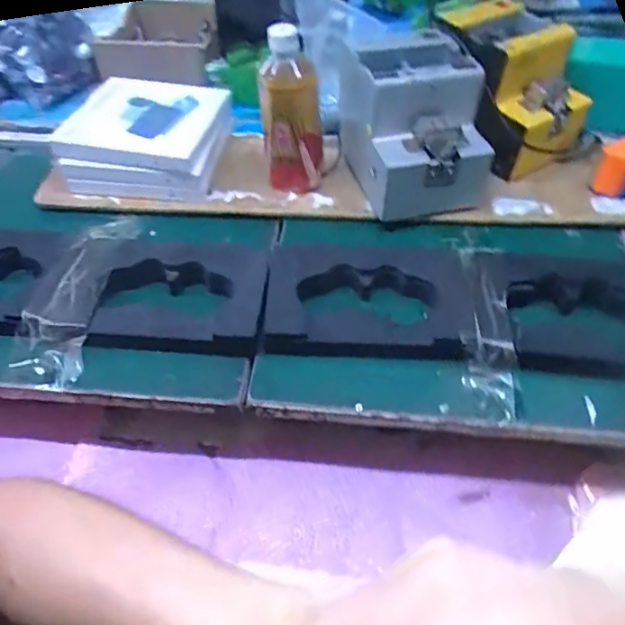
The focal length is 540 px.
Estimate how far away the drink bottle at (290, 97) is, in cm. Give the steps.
Edge pixels: (281, 21), (298, 193)
Physical span ≈ 19.9 cm
Span in the image = √((298 − 281)² + (193 − 21)²) = 173 px
Distance from the camera = focal length × physical span ÷ span in the image = 540 × 19.9 ÷ 173 = 62.1 cm
